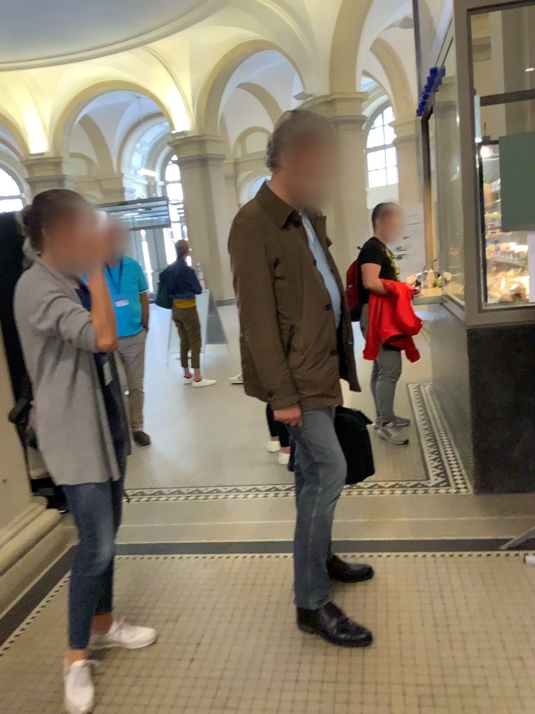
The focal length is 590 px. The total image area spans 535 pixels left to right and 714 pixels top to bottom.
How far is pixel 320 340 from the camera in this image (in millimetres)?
2197

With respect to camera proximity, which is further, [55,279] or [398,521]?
[398,521]

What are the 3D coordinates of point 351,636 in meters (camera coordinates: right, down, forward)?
(0.30, 1.02, 2.16)

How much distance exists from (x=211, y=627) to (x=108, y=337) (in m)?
1.26

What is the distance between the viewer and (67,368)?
194 centimetres

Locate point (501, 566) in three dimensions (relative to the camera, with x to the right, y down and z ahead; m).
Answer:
(1.02, 0.92, 2.58)

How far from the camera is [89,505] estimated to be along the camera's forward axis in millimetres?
1987

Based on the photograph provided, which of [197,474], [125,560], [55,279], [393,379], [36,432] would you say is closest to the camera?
[55,279]

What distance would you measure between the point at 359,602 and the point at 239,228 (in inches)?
61.5

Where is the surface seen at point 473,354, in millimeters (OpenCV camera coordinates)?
(1097, -4, 3164)

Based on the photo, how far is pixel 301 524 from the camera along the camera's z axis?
2252mm

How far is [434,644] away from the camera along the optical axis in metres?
2.12

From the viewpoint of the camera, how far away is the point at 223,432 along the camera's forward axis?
486 centimetres

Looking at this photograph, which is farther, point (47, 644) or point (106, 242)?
point (47, 644)

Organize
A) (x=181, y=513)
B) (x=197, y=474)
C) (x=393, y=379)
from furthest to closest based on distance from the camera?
(x=393, y=379) → (x=197, y=474) → (x=181, y=513)

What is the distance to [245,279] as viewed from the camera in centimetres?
213

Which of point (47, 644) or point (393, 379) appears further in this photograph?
point (393, 379)

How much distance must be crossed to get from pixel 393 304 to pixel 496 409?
1258mm

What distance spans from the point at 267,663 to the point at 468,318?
76.4 inches

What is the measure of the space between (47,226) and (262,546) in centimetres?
181

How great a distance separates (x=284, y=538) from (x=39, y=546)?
1.22 m

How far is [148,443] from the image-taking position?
4.50m

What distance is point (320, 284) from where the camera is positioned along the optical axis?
86.7 inches
